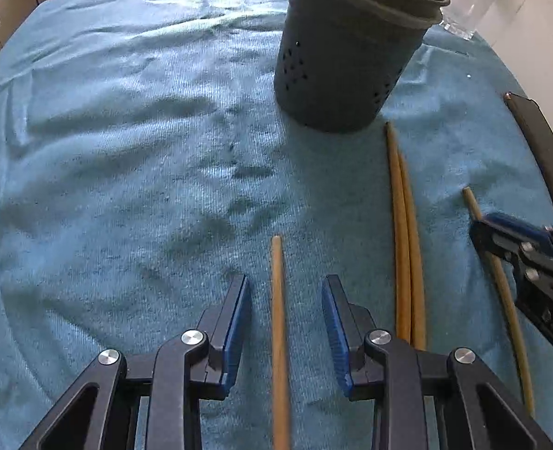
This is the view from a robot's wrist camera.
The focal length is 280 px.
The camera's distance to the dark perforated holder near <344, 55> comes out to 4.6 inches.
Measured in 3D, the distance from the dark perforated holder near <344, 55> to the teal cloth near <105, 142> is 5.8 inches.
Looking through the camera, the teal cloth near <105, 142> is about 5.9 inches away.
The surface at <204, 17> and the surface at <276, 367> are 11.0 inches apart.
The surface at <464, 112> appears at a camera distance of 8.1 inches.
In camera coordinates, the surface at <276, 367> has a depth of 4.7 inches.
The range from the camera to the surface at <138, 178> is 5.7 inches.
